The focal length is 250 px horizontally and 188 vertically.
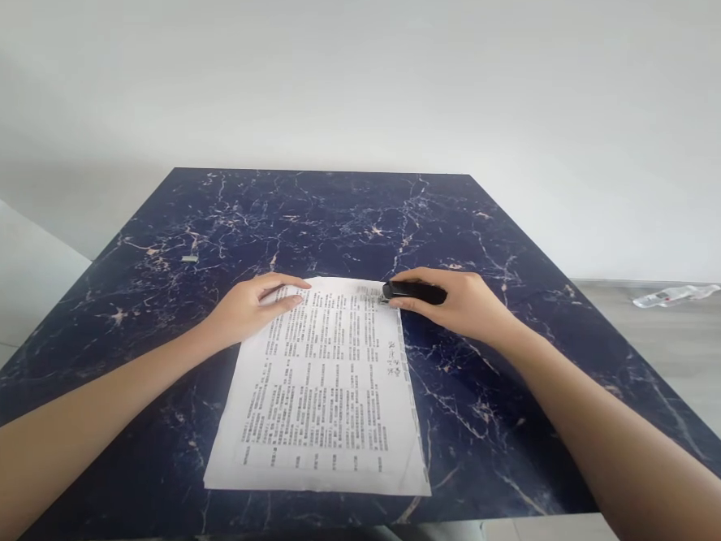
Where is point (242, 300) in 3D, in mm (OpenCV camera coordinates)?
(-141, 47, 284)

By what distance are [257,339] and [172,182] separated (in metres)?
0.562

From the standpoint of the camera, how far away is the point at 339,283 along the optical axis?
0.371 metres

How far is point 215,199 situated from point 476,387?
2.070ft

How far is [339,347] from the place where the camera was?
1.073 feet

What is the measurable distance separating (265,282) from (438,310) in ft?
0.693

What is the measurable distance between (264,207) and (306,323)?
0.361m

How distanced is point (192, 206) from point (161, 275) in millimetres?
233

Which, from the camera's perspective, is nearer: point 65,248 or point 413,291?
point 413,291

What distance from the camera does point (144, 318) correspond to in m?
0.310

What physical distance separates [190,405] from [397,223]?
50.8 cm

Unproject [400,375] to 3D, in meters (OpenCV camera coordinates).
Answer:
(0.047, 0.170, 0.318)

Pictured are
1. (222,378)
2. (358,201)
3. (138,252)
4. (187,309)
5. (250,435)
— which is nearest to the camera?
(250,435)

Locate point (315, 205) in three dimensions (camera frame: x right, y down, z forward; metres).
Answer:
(-0.102, -0.190, 0.548)

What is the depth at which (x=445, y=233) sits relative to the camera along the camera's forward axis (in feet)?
1.777

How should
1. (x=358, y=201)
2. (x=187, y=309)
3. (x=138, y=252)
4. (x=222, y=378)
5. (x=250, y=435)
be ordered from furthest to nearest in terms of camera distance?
(x=358, y=201) → (x=138, y=252) → (x=187, y=309) → (x=222, y=378) → (x=250, y=435)

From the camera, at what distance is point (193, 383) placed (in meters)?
0.268

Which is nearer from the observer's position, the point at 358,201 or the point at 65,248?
the point at 358,201

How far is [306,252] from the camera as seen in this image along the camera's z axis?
1.446 feet

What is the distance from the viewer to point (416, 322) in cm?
37.6

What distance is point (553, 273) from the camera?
49.8cm

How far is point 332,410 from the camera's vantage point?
27.6 cm

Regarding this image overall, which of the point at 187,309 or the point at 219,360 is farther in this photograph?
the point at 187,309
